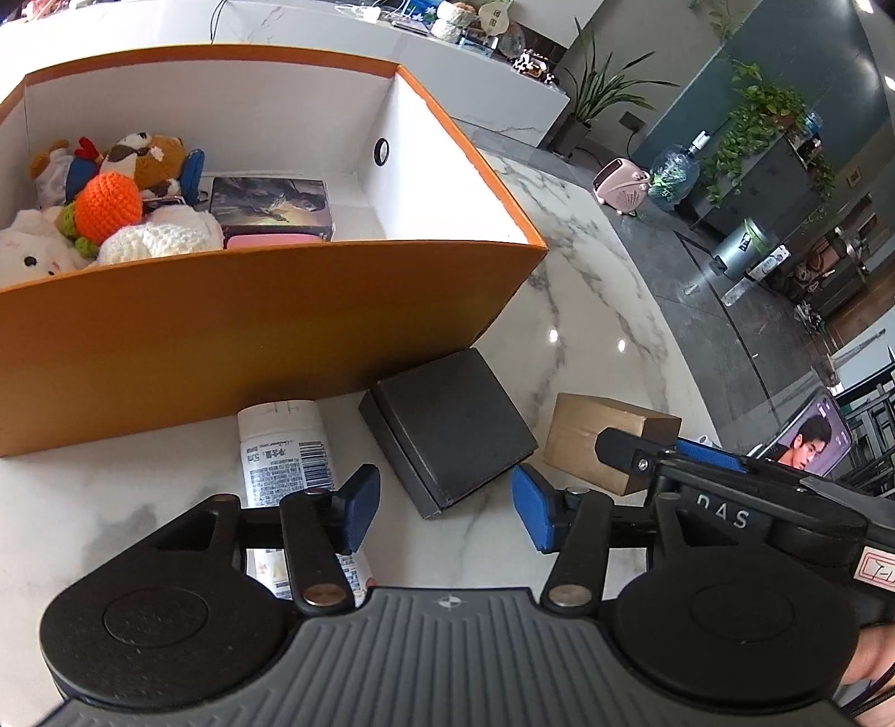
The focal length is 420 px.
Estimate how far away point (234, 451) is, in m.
0.177
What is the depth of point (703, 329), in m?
1.512
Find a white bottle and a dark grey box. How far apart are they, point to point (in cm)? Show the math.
White bottle: at (281, 435), depth ≈ 16.6 cm
Dark grey box: at (446, 425), depth ≈ 19.7 cm
Difference in the image plane ≈ 7.0 cm
Depth difference = 19.7 - 16.6 = 3.1 cm
Total distance = √(difference in the image plane² + depth difference²) = √(7.0² + 3.1²) = 7.7 cm
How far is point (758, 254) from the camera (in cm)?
196.5
